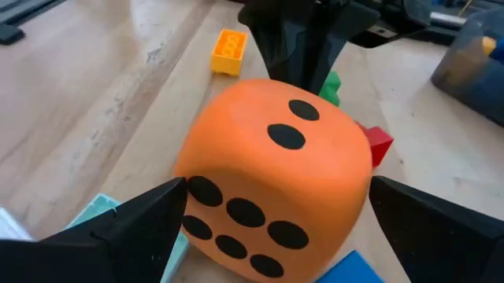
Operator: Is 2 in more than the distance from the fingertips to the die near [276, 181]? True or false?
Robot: true
